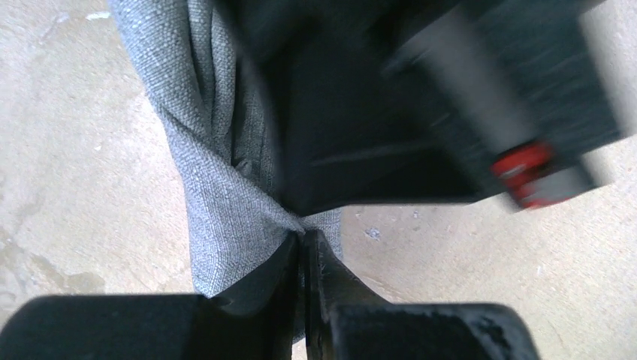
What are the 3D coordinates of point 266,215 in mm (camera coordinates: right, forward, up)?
(-25, 140, -14)

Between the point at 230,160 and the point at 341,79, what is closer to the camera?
the point at 341,79

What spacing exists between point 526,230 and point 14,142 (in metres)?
0.24

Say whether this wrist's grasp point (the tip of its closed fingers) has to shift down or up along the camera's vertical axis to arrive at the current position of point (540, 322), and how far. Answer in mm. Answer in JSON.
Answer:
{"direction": "down", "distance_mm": 54}

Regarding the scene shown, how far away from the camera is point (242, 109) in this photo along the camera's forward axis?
138 mm

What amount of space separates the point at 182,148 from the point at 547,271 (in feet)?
0.62

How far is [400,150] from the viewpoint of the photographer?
8.4 cm

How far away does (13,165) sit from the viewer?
0.14 m

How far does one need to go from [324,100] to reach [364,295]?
0.160ft

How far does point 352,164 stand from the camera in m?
0.10

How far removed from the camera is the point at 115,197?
150 mm

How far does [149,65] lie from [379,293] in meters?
0.15

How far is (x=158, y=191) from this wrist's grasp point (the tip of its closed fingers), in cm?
7.3

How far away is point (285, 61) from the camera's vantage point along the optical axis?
0.07m

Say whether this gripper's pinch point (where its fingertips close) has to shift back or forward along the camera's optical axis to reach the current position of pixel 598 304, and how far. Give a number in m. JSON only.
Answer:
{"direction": "forward", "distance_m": 0.031}

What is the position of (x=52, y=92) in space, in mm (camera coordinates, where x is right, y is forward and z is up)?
(-115, 136, 39)

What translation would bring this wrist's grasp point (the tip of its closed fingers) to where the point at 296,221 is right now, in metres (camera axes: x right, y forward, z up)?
(-0.004, -0.005, 0.008)

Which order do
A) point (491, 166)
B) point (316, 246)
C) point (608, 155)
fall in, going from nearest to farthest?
point (491, 166), point (316, 246), point (608, 155)

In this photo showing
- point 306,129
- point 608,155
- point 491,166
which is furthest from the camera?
point 608,155

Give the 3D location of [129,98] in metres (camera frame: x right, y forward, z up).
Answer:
(-0.083, 0.138, 0.036)

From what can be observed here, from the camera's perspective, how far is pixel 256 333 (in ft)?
0.16

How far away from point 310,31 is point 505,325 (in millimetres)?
56

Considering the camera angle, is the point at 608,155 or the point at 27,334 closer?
the point at 27,334

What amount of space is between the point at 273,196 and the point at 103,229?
87 mm

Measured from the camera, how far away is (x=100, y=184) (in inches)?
5.83

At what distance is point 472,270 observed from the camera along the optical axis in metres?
0.17

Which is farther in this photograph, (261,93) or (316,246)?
(316,246)
